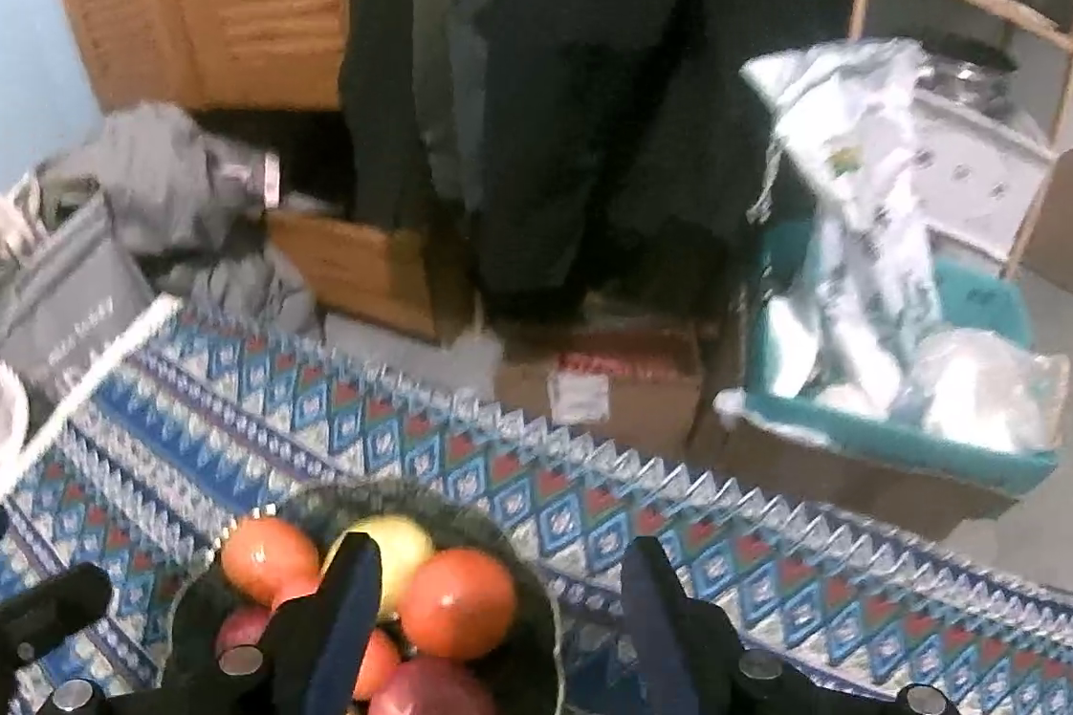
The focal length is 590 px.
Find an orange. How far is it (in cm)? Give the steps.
Pixel: (457, 607)
Endpoints: (407, 586), (512, 621)
Size in pixels = sqrt((512 - 407)^2 + (621 - 586)^2) = 111 px
True size: about 6.0 cm
Depth = focal length * true size / size in pixels = 590 * 6.0 / 111 = 31.9 cm
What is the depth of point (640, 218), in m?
0.600
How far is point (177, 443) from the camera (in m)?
0.453
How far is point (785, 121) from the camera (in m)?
0.387
